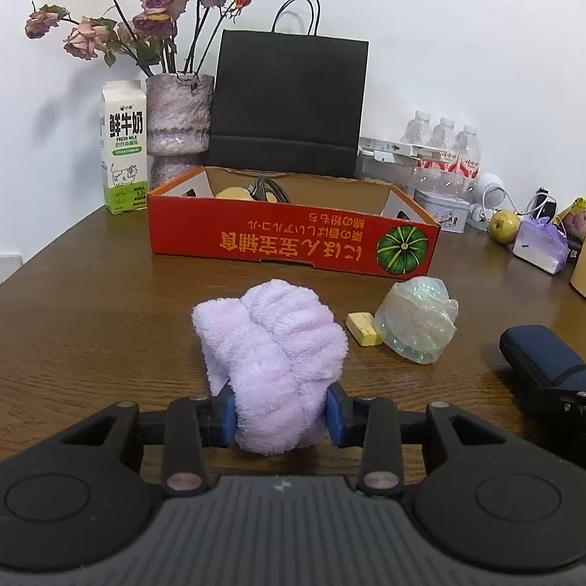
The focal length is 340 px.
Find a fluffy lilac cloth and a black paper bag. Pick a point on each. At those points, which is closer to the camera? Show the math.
Fluffy lilac cloth: at (274, 347), depth ~ 13.4 cm
Black paper bag: at (288, 99), depth ~ 49.0 cm
Compare the depths: 13.4 < 49.0
Closer to the camera: fluffy lilac cloth
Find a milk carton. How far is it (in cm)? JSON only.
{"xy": [123, 149], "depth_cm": 46.7}
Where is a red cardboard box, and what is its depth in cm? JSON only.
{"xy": [290, 237], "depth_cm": 35.2}
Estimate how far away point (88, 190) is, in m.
0.64
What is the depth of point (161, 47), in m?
0.41
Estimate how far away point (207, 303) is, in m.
0.16
